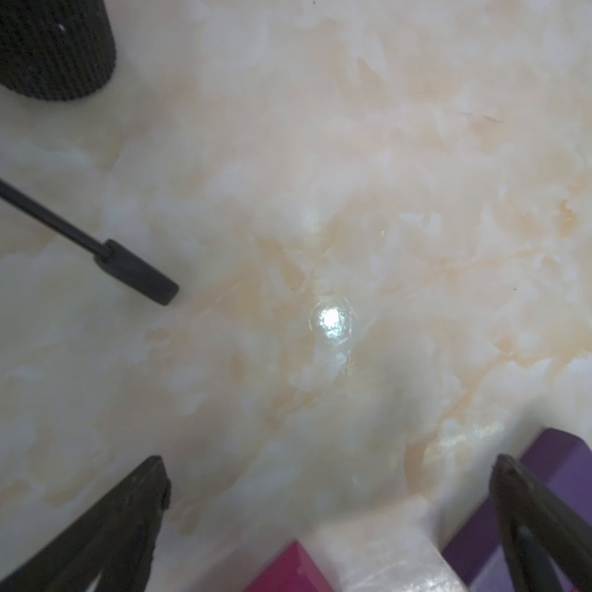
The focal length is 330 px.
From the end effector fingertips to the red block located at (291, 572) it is 2.9 centimetres.
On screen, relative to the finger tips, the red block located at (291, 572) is lower.
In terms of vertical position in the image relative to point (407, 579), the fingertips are further up.
